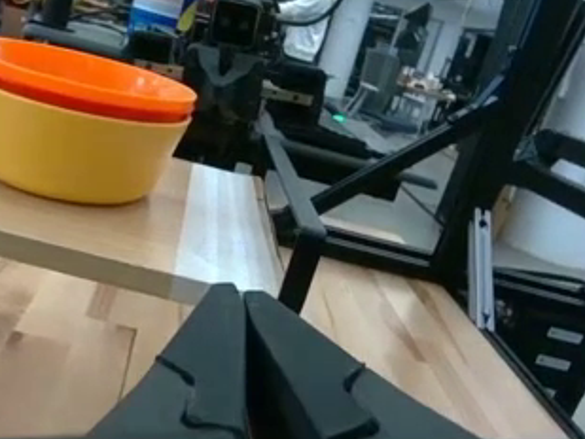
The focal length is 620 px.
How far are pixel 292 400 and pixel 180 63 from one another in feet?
1.763

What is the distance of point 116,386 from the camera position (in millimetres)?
385

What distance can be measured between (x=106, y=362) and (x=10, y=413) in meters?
0.084

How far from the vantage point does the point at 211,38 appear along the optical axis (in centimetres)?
57.1

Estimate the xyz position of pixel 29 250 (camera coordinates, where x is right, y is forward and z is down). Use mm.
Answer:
(-106, 234, 13)

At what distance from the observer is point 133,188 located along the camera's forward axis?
0.291 m

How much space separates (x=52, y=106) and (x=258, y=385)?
0.200 m

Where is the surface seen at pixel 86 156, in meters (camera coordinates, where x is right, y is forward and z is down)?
(-0.092, 0.262, -0.028)

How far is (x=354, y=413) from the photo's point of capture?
0.066 m

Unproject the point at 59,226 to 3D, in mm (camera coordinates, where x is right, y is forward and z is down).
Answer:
(-99, 249, 3)

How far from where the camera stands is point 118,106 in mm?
261

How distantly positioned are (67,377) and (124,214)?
6.05 inches

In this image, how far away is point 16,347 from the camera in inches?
15.17

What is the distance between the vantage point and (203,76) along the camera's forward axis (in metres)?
0.534

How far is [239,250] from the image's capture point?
27.8 centimetres

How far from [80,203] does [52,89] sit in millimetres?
55

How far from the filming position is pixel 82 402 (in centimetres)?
36.0
